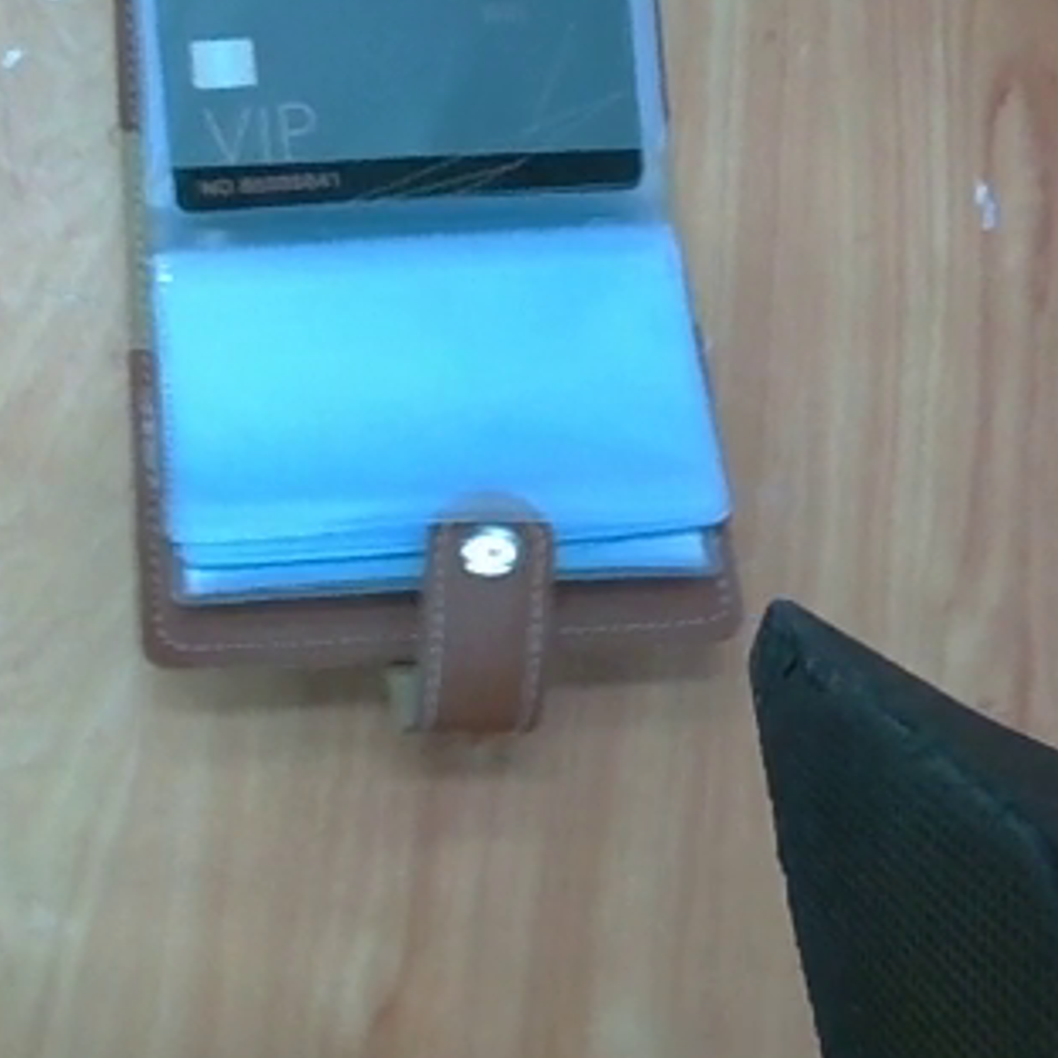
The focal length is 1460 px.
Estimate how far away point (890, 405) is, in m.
0.283
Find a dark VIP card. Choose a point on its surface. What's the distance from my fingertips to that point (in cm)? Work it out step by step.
Where the fingertips would meet: at (318, 642), depth: about 14.9 cm
Dark VIP card: at (395, 52), depth: about 26.1 cm
Ahead = object depth - fingertip depth = 26.1 - 14.9 = 11.2 cm
Right of the fingertips: about 0.9 cm
Down from the fingertips: about -9.1 cm
Straight-line distance = sqrt(ahead^2 + right^2 + down^2) = sqrt(11.2^2 + 0.9^2 + (-9.1)^2) = 14.5 cm
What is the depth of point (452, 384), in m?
0.250
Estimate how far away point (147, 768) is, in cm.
25.7
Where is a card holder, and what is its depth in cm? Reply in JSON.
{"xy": [493, 618], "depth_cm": 23.6}
